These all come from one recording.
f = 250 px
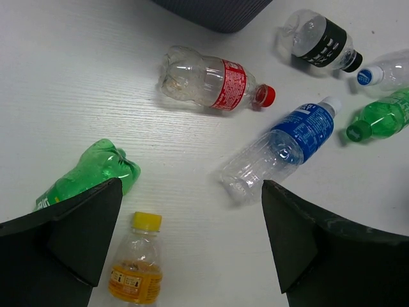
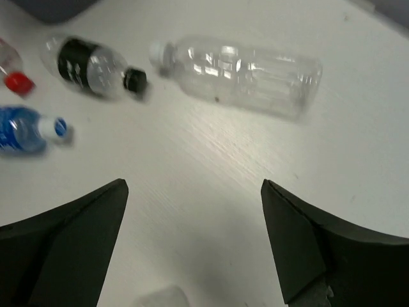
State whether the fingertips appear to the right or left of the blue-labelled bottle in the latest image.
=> right
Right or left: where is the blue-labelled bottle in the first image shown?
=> right
